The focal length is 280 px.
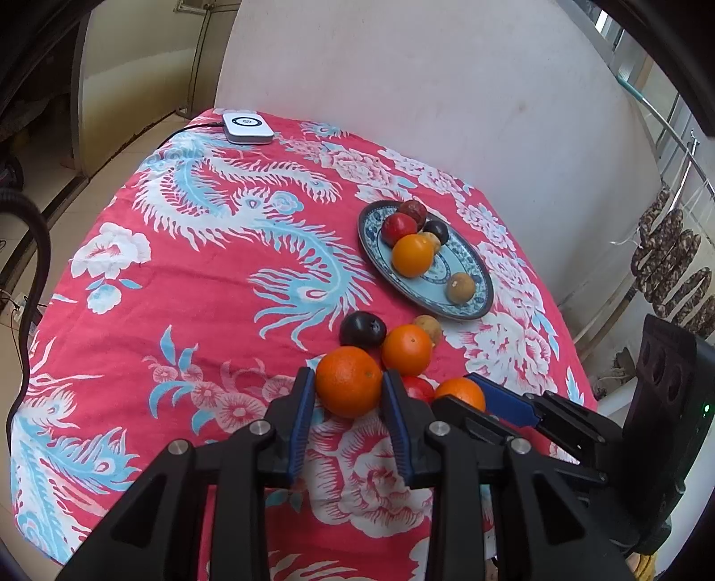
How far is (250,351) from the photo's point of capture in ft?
0.462

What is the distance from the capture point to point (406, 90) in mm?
340

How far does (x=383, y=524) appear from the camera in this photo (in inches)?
4.22

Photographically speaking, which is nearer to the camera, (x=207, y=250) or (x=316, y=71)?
(x=207, y=250)

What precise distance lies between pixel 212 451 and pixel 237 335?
81mm

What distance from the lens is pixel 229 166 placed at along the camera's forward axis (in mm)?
235

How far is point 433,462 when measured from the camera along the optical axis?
0.067 meters

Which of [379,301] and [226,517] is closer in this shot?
[226,517]

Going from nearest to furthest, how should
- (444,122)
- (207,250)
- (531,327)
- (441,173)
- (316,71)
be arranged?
(207,250)
(531,327)
(316,71)
(444,122)
(441,173)

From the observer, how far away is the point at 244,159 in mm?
243

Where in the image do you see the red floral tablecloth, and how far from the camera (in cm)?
[179, 313], 13.7 cm

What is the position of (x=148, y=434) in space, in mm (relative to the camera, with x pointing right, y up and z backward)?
(-93, -61, -94)

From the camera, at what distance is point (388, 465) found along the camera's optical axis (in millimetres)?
127

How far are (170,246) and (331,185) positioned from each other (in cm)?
17.9

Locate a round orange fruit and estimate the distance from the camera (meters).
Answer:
[349,380], 0.114 meters

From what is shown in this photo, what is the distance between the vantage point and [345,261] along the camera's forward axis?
212mm

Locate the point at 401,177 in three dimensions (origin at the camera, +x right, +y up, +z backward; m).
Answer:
(0.085, 0.191, -0.370)

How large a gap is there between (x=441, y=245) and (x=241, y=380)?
22.2 cm

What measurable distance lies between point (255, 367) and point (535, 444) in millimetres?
227
